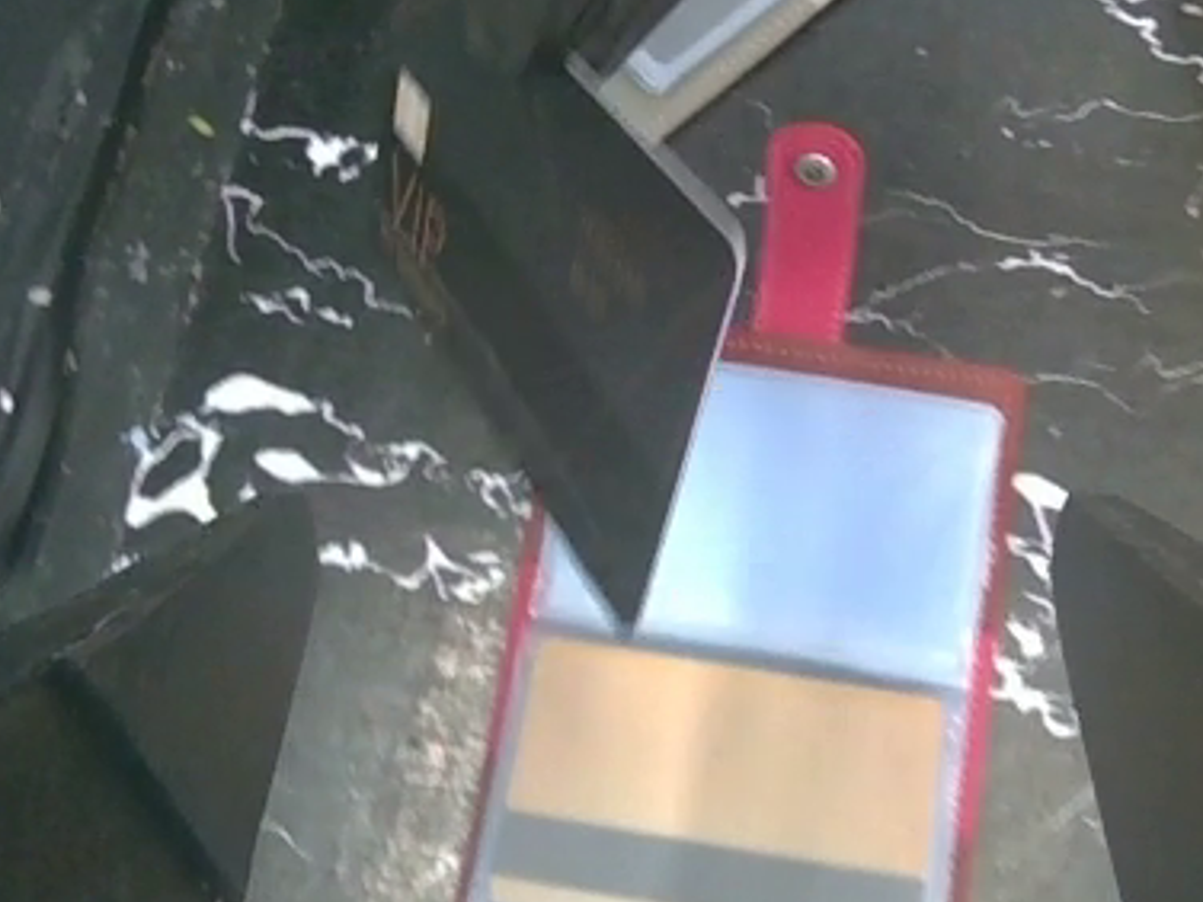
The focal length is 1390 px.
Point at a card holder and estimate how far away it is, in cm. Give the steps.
Position in the image: (731, 772)
Edge pixels: (519, 576), (990, 651)
Size in pixels = √((990 - 519)² + (651 - 576)²) = 477 px
Actual size ≈ 10.2 cm
Distance = focal length × actual size / size in pixels = 1390 × 10.2 / 477 = 29.7 cm
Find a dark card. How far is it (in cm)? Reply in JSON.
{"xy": [571, 251], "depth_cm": 14.9}
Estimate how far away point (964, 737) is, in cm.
29.2
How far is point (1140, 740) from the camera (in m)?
0.118
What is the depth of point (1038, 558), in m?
0.304
